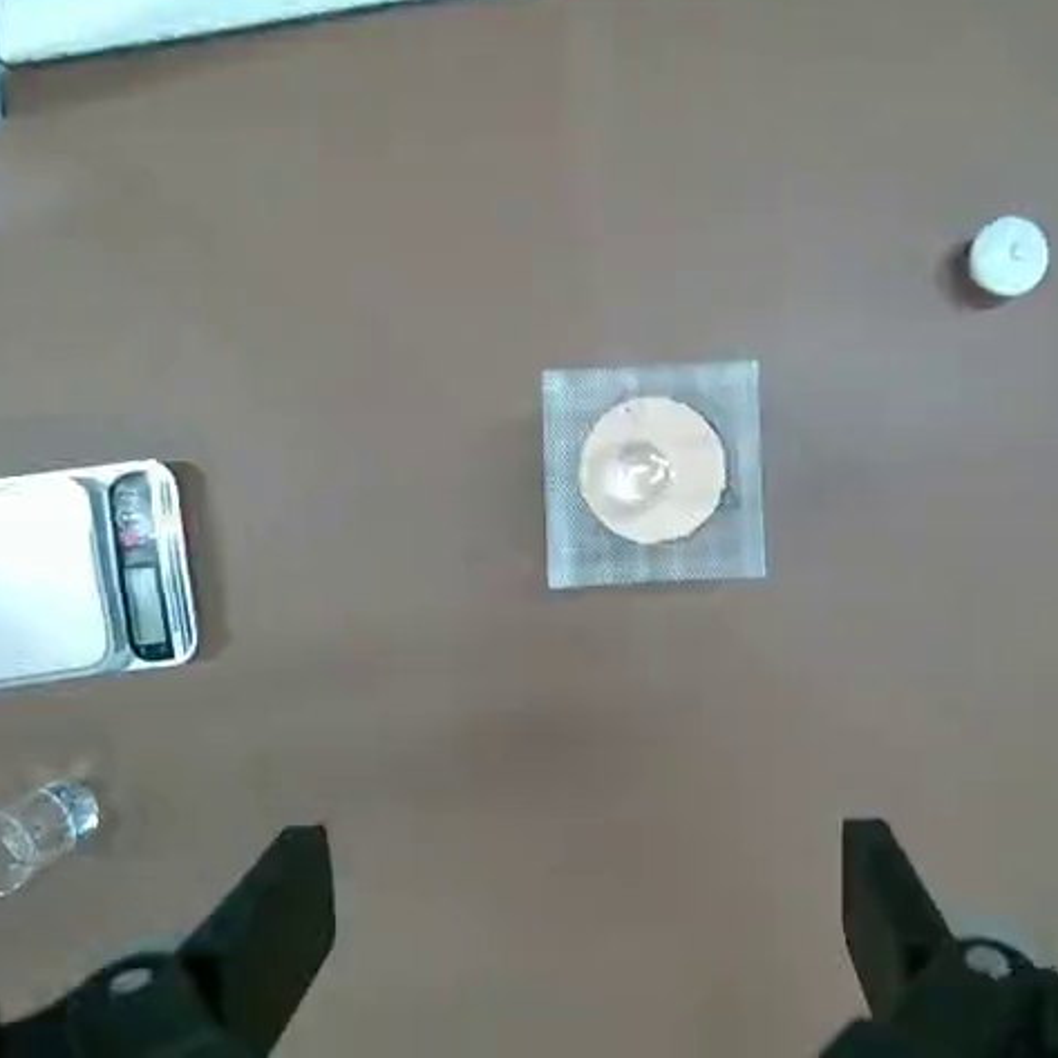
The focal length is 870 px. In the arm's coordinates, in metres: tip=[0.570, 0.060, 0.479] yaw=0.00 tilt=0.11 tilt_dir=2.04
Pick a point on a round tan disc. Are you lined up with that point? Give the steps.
Round tan disc: pixel (652, 459)
Spot straight below the gripper: (665, 587)
Gap right in the image ≈ -0.004 m
Gap up in the image ≈ 0.085 m
Image right, in the arm's axes = (cos(yaw), sin(yaw)) = (cos(0.00), sin(0.00)) = (1.000, 0.000)
Image up, in the arm's axes = (-sin(yaw), cos(yaw)) = (0.000, 1.000)
Move = gap right × image right + gap up × image up = -0.004 × (1.000, 0.000) + 0.085 × (0.000, 1.000) = (-0.004, 0.085) m
Goal = tip + move = (0.570, 0.060) + (-0.004, 0.085) = (0.566, 0.145) m
Distance to move = √((-0.004)² + 0.085²) = 0.085 m
Lined up (within 0.02 m)? 0.085 ≥ 0.02, so no
